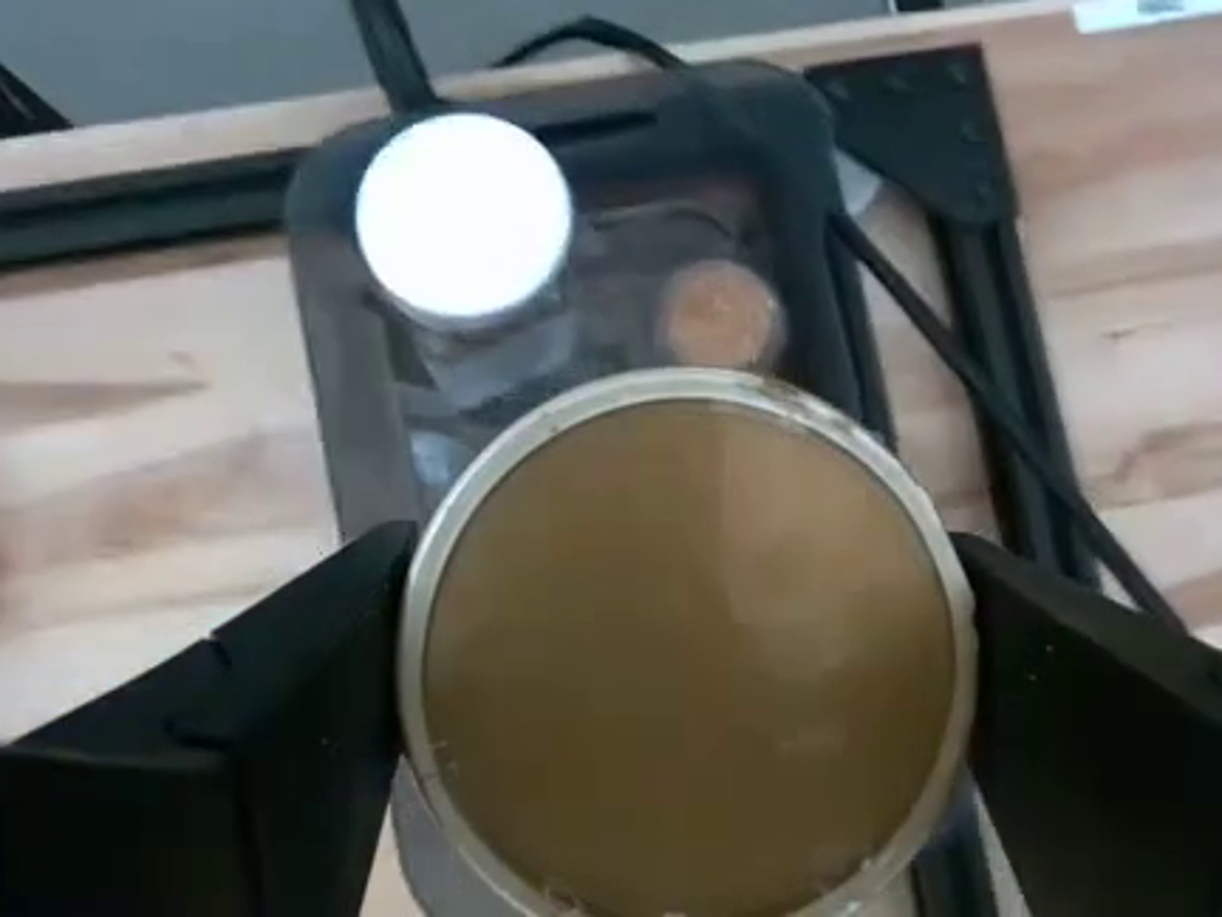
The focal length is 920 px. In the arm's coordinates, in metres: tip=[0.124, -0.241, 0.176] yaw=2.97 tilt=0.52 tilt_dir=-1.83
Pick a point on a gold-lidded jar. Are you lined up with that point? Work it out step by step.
Gold-lidded jar: pixel (691, 652)
Going straight down, the gripper lands at: (683, 567)
Error right in the image ≈ 0.000 m
Error up in the image ≈ -0.009 m
Image right, in the arm's axes = (cos(yaw), sin(yaw)) = (cos(2.97), sin(2.97)) = (-0.985, 0.171)
Image up, in the arm's axes = (-sin(yaw), cos(yaw)) = (-0.171, -0.985)
Move = error right × image right + error up × image up = 0.000 × (-0.985, 0.171) + (-0.009) × (-0.171, -0.985) = (0.002, 0.009) m
Goal = tip + move = (0.124, -0.241) + (0.002, 0.009) = (0.126, -0.232) m
Length of the move = √(0.002² + 0.009²) = 0.009 m
Lined up (within 0.02 m)? 0.009 < 0.02, so yes
